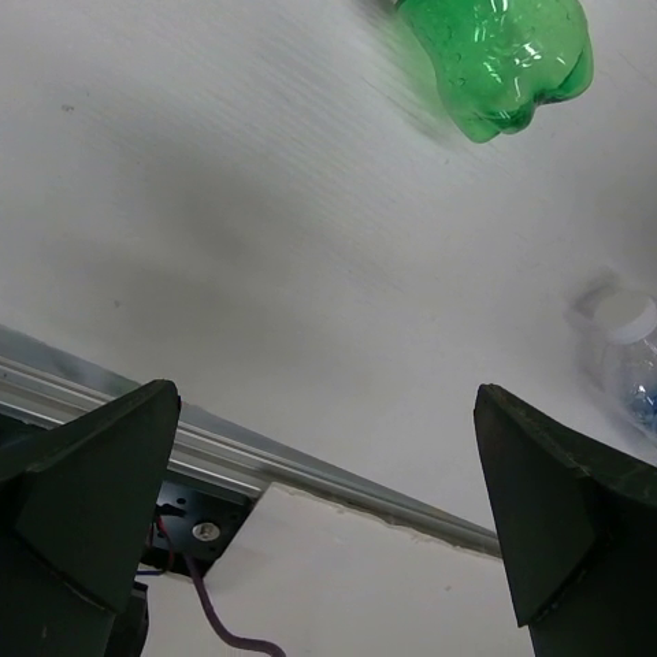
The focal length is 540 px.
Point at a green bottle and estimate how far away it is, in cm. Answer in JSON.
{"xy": [507, 58], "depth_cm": 20.5}
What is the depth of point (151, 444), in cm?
13.2
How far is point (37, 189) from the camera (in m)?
0.28
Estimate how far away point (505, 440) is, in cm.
12.2
